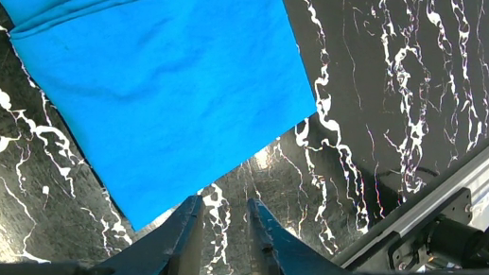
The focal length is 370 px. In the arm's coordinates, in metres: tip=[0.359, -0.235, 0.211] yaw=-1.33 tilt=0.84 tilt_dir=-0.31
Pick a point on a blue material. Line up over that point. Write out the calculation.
Blue material: pixel (157, 42)
Spot straight below the gripper: (115, 144)
Offset right in the image ≈ 0.036 m
Offset up in the image ≈ 0.084 m
Image right, in the arm's axes = (cos(yaw), sin(yaw)) = (cos(-1.33), sin(-1.33)) = (0.238, -0.971)
Image up, in the arm's axes = (-sin(yaw), cos(yaw)) = (0.971, 0.238)
Move = offset right × image right + offset up × image up = 0.036 × (0.238, -0.971) + 0.084 × (0.971, 0.238) = (0.090, -0.015) m
New position = tip + move = (0.359, -0.235) + (0.090, -0.015) = (0.449, -0.250) m
Length of the move = √(0.090² + (-0.015)²) = 0.091 m
Lined up already (within 0.02 m)? 0.091 ≥ 0.02, so no
